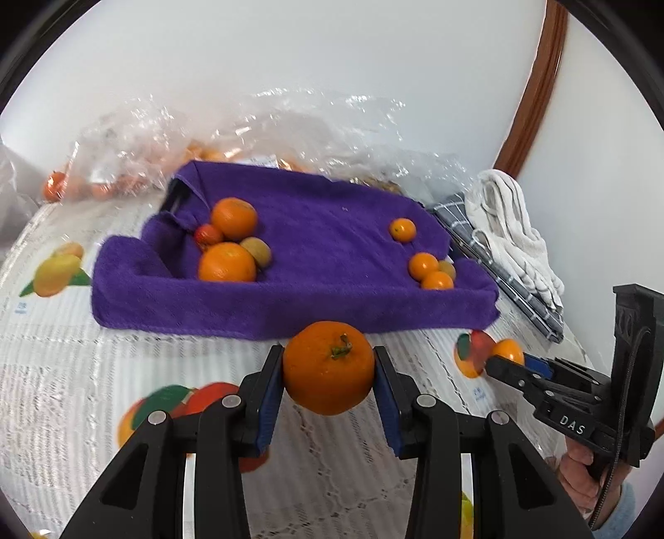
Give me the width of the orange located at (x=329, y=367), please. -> around 3.8 cm
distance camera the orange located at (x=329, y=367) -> around 9.5 cm
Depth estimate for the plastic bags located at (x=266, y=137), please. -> around 29.0 cm
